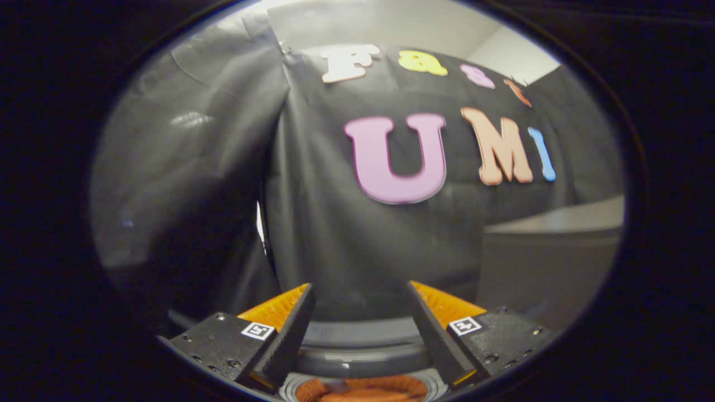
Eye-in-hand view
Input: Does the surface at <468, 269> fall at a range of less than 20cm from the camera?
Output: no
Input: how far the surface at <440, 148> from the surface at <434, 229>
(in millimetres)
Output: about 235mm
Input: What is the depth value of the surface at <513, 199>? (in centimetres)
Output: about 40.9cm
